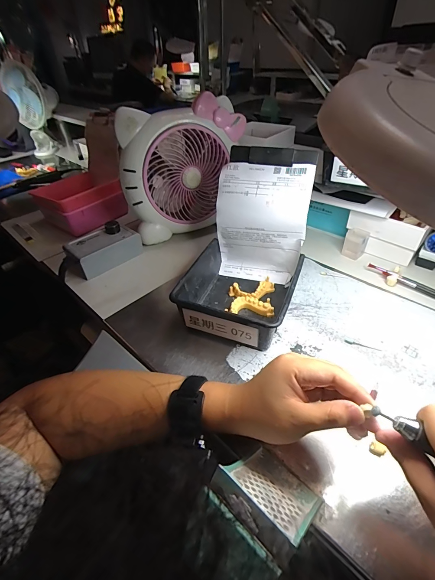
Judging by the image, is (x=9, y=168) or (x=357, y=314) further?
(x=9, y=168)

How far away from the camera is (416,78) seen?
264mm

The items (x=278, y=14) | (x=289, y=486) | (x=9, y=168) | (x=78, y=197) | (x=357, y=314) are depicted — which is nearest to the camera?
(x=289, y=486)

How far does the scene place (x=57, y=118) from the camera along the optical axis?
1.355m

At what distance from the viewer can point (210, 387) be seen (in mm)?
311

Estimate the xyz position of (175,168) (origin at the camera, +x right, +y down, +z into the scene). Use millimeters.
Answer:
(-89, -255, 617)

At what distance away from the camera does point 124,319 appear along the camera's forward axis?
0.492m

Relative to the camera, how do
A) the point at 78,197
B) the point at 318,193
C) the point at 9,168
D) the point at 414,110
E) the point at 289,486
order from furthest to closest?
the point at 9,168 → the point at 78,197 → the point at 318,193 → the point at 289,486 → the point at 414,110

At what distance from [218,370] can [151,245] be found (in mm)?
358

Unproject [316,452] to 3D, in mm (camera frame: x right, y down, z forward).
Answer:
(105, 173, 312)

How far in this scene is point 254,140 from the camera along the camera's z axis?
2.102ft

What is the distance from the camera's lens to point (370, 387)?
366 mm

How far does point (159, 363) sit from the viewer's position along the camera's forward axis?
0.413m

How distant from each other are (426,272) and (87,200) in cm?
73.7

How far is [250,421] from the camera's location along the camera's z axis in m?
0.274

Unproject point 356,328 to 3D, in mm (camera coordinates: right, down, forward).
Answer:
(209, 59, 444)

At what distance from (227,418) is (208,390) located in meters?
0.035

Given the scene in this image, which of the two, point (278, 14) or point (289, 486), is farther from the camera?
point (278, 14)

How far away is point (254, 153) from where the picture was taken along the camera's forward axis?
1.535 feet

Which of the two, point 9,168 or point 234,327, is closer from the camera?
point 234,327

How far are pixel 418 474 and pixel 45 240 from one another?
31.43 inches

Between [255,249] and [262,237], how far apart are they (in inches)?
1.26

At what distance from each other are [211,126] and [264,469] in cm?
58.3
